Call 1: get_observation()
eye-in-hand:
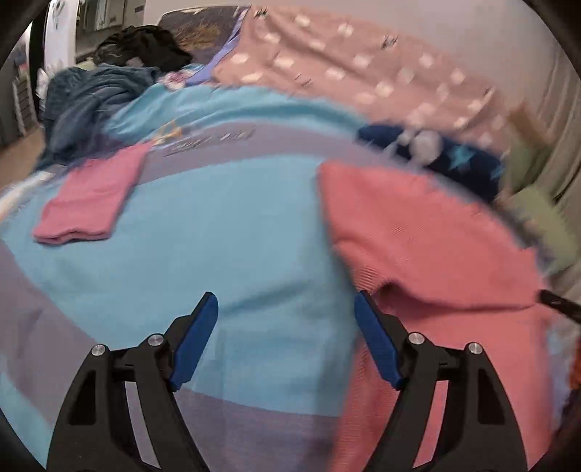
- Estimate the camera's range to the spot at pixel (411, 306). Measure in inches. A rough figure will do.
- About 5 in.
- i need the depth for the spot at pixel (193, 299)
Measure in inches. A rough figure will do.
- About 6 in.
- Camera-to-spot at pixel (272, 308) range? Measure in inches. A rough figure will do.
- About 5 in.
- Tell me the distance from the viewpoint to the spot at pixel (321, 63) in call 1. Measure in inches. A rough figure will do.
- About 27 in.
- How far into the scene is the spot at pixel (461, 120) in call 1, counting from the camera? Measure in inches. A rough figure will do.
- About 26 in.
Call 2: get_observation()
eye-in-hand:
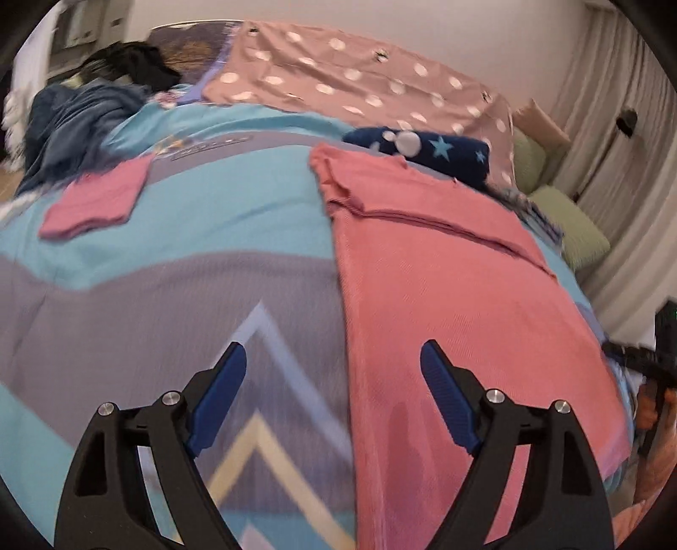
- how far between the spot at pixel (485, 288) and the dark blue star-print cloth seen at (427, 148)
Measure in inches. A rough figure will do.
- About 17 in.
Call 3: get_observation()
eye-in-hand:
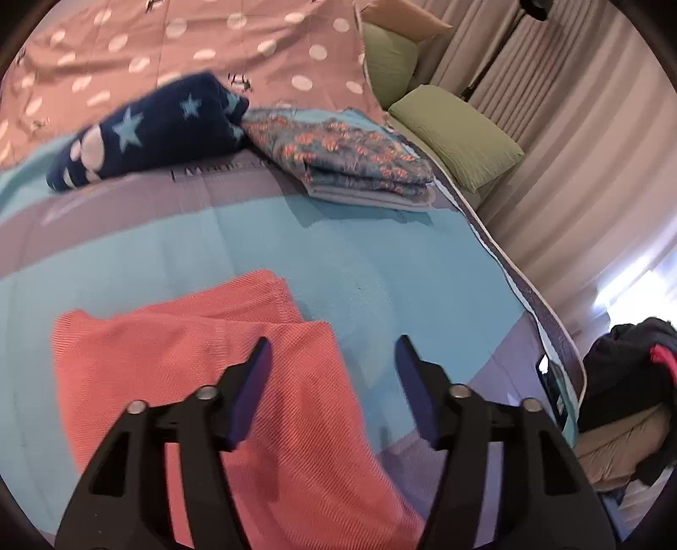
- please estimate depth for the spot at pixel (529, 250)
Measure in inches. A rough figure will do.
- About 35 in.
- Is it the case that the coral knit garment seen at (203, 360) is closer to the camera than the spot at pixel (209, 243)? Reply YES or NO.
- YES.
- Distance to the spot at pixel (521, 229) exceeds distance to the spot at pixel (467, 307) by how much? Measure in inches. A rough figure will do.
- About 24 in.
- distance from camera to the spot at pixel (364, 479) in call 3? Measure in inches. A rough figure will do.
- About 4 in.
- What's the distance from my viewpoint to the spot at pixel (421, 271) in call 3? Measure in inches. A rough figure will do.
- About 11 in.
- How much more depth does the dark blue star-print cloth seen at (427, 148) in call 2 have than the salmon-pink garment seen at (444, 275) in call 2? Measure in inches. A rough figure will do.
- About 12 in.
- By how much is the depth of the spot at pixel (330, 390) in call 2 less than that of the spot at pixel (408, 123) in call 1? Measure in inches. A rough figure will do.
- 18 in.
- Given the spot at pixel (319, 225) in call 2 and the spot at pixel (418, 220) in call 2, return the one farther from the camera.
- The spot at pixel (418, 220) in call 2.
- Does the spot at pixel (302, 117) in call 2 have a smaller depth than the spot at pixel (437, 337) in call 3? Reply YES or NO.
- NO.
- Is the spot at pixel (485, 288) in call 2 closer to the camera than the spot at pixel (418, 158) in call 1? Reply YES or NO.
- YES.
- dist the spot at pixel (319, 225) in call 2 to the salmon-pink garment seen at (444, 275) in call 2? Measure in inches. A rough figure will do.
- About 4 in.
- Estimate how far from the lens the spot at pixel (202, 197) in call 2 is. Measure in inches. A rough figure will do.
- About 10 in.
